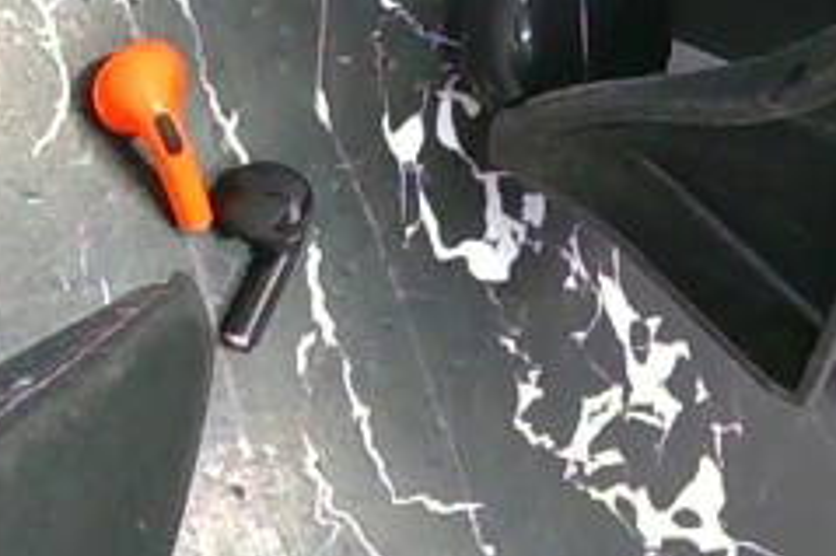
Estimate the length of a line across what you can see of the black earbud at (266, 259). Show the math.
Real size ≈ 2.7 cm
Endpoints: (259, 162), (271, 315)
Apparent size = sqrt((271 - 259)^2 + (315 - 162)^2) = 153 px
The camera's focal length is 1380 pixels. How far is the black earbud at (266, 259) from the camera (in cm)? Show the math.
Depth = focal length * real size / apparent size = 1380 * 2.7 / 153 = 24.4 cm
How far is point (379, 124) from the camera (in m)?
0.265
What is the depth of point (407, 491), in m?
0.262
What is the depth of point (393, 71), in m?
0.268
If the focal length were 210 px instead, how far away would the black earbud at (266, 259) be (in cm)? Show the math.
Depth = focal length * real size / apparent size = 210 * 2.7 / 153 = 3.7 cm
